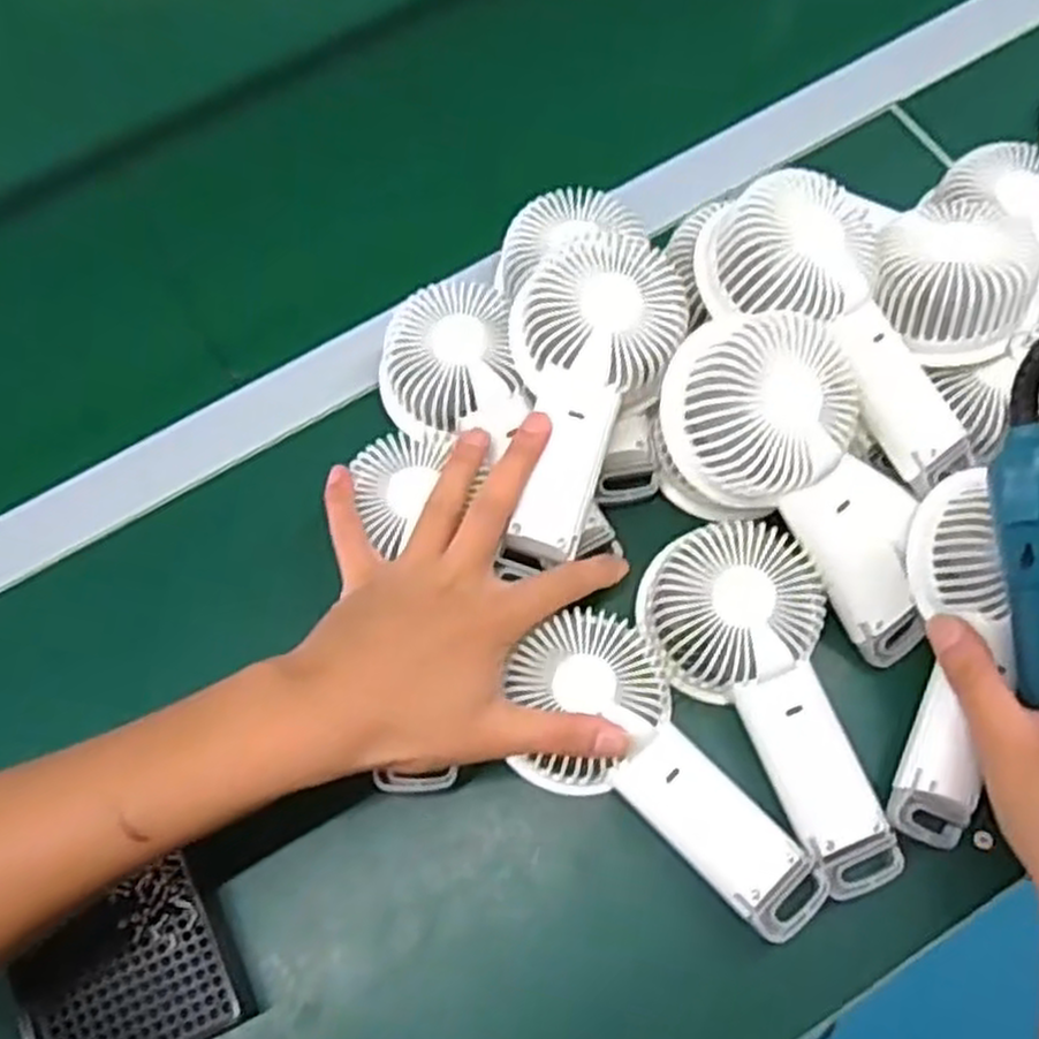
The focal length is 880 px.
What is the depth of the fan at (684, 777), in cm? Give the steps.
Opposite edges: (536, 627), (775, 944)
True span ≈ 18.4 cm
Span in pixels = √((775 − 536)² + (944 − 627)²) = 397 px
Distance = focal length × true span / span in pixels = 880 × 18.4 / 397 = 40.8 cm
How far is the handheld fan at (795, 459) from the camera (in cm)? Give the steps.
Opposite edges: (664, 378), (923, 637)
True span ≈ 17.5 cm
Span in pixels = √((923 − 664)² + (637 − 378)²) = 366 px
Distance = focal length × true span / span in pixels = 880 × 17.5 / 366 = 42.1 cm
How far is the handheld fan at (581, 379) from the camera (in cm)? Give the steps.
Opposite edges: (653, 246), (501, 549)
True span ≈ 16.8 cm
Span in pixels = √((653 − 501)² + (549 − 246)²) = 339 px
Distance = focal length × true span / span in pixels = 880 × 16.8 / 339 = 43.6 cm
